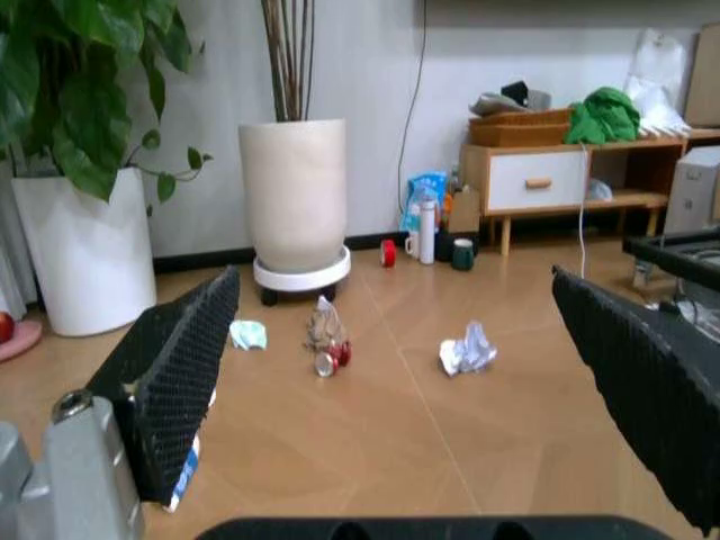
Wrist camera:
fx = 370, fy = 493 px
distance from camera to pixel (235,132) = 1.7 m
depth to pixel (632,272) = 1.5 m
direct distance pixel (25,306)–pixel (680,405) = 2.0 m
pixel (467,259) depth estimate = 1.6 m
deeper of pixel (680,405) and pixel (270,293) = pixel (270,293)
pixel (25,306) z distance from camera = 1.5 m
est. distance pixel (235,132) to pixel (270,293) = 0.7 m
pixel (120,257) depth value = 1.3 m
